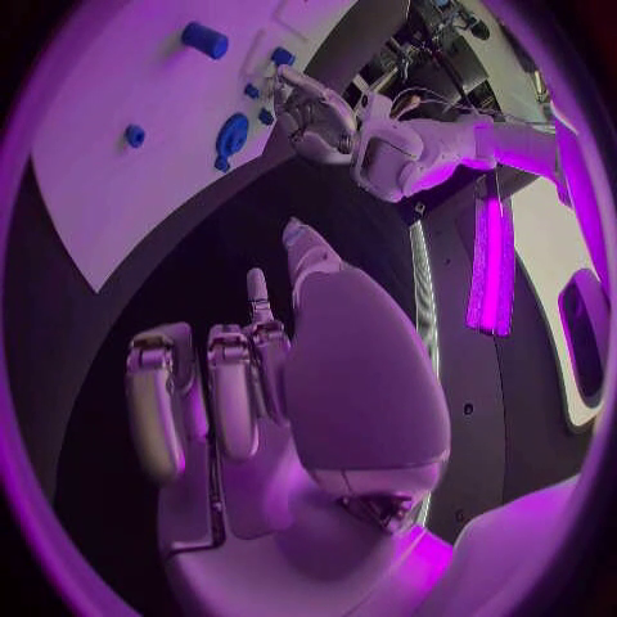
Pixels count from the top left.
[INFO] camera depth of the surface at 167,255: 27.0 centimetres
[INFO] nearer to lens (the surface at 265,129 / the surface at 274,145): The surface at 265,129
[INFO] viewer distance to the surface at 228,143: 19.8 centimetres
[INFO] the surface at 176,149 depth value: 13.5 centimetres
[INFO] proximity winner the surface at 161,220 vs the surface at 217,158: The surface at 161,220
[INFO] est. distance the surface at 176,149 to the surface at 265,129: 21.9 centimetres
